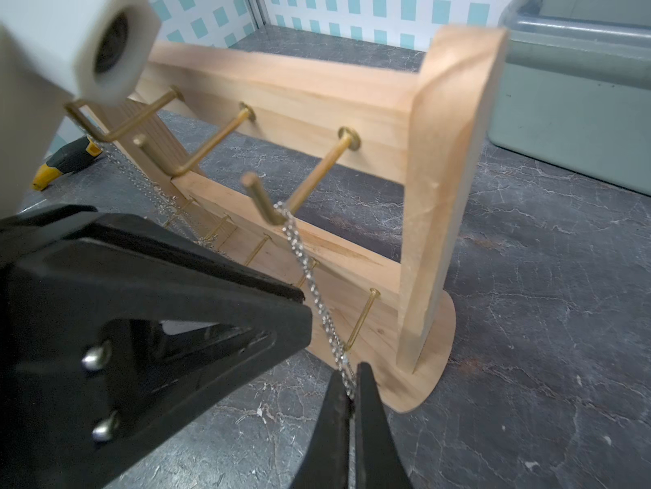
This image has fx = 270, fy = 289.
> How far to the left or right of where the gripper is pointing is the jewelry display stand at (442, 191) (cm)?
2.1 right
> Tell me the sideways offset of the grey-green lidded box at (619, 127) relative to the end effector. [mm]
210 right
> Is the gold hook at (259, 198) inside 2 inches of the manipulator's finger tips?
no
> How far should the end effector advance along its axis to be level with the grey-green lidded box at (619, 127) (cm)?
16.5
